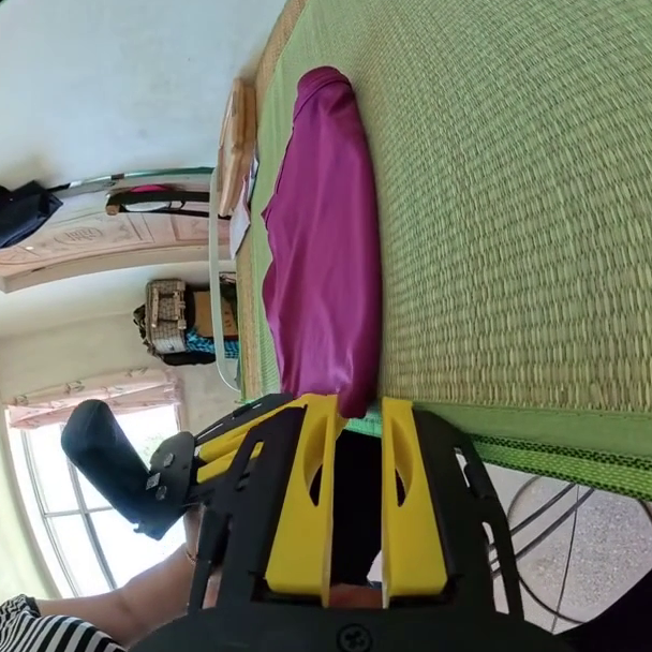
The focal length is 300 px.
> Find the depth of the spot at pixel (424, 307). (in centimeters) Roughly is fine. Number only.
16
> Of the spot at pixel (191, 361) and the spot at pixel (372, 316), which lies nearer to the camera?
spot at pixel (372, 316)
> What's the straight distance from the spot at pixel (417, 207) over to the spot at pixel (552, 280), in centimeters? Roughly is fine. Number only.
10
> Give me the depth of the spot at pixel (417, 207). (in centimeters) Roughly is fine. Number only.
18
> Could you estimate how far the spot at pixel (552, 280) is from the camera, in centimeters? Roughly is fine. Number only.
9
